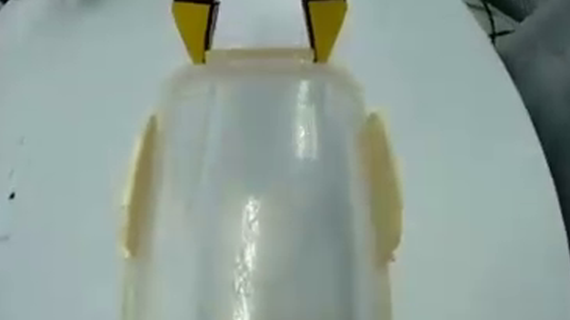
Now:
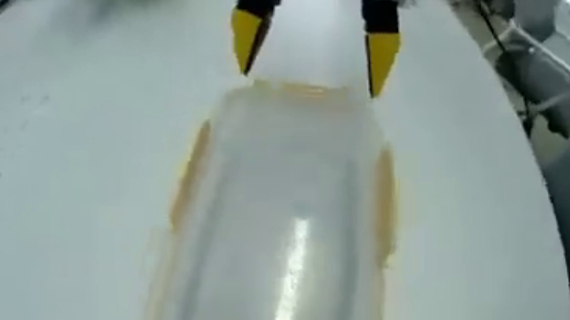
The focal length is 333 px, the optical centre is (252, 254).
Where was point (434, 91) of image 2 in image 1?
[390, 8]
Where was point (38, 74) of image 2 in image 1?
[46, 56]
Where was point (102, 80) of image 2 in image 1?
[105, 47]
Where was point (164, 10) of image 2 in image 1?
out of view
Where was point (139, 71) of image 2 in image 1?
[135, 34]
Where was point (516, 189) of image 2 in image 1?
[473, 76]
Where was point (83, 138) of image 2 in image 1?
[97, 91]
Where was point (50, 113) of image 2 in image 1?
[65, 81]
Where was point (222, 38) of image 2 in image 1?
out of view
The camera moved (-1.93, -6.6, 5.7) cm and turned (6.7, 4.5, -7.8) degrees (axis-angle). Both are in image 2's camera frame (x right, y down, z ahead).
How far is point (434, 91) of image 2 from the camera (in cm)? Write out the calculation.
Same point in image 1: (390, 8)
Lens distortion: too large to triangulate
Estimated depth: about 30.8 cm
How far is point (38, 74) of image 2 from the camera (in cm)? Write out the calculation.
Same point in image 1: (46, 56)
Lens distortion: too large to triangulate
Estimated depth: about 35.9 cm
